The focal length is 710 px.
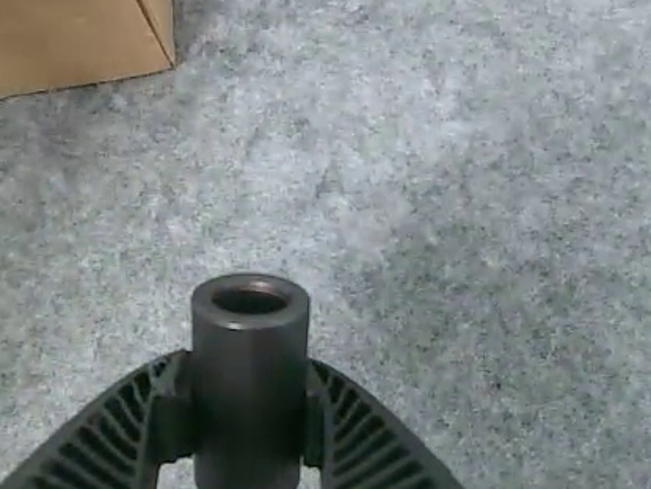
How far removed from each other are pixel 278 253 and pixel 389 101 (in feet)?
0.22

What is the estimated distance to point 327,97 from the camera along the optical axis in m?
0.25

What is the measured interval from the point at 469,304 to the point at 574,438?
0.05m

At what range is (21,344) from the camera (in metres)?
0.23

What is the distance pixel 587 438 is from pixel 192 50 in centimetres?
18.4

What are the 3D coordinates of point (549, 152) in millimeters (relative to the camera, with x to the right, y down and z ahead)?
(73, -30, 234)

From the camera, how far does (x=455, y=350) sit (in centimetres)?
21.6

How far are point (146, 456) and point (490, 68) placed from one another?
0.19m

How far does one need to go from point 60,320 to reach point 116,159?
0.195ft

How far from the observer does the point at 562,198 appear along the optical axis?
22.9 cm

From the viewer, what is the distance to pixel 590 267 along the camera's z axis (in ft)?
0.73

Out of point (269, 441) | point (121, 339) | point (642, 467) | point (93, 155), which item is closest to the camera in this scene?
point (269, 441)

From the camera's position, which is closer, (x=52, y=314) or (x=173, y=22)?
(x=52, y=314)

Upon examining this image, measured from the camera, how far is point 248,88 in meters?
0.25

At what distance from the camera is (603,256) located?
22.2cm

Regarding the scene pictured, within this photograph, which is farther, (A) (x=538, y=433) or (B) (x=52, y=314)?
(B) (x=52, y=314)

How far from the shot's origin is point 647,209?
0.23m

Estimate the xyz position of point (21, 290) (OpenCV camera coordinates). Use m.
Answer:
(-0.102, 0.015, 0.232)

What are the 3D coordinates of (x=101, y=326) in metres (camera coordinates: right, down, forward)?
(-0.073, 0.027, 0.226)

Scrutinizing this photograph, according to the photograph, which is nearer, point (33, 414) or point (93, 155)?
point (33, 414)

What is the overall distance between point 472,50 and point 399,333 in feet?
0.34

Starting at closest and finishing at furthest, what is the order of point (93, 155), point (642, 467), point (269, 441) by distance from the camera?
point (269, 441)
point (642, 467)
point (93, 155)

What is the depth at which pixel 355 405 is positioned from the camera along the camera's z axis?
11.3 centimetres
